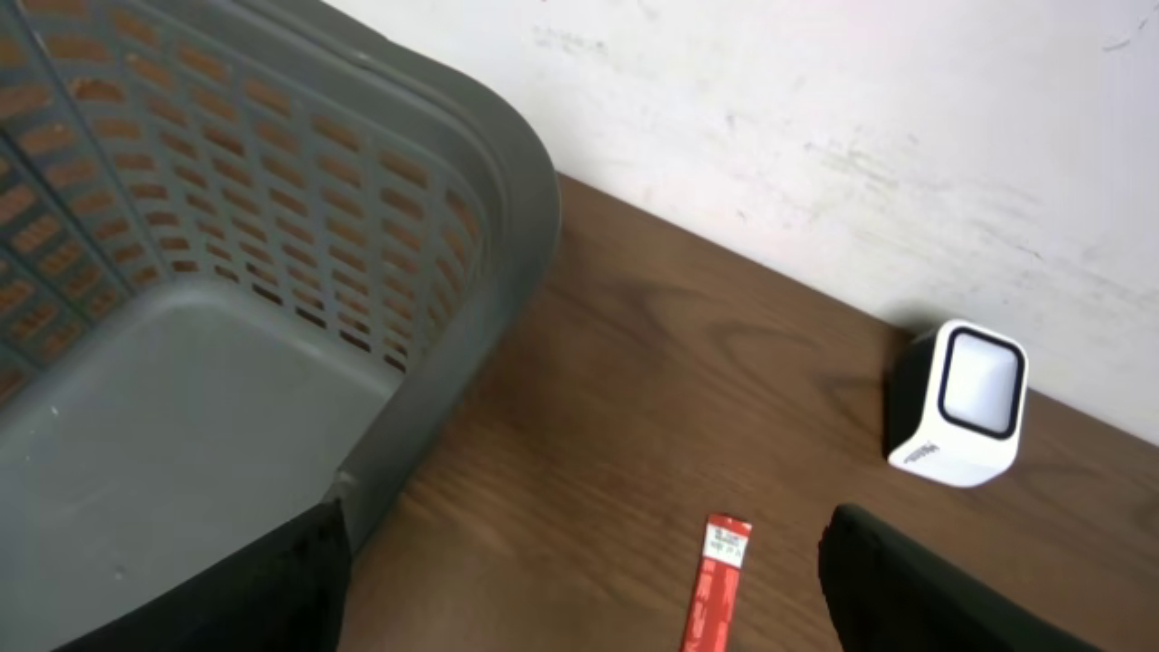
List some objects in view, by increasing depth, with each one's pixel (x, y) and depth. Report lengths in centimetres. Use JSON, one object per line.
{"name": "gray plastic basket", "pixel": [256, 256], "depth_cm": 38.1}
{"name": "red packet", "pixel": [710, 613], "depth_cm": 42.3}
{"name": "black and white speaker", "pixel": [957, 392], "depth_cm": 48.4}

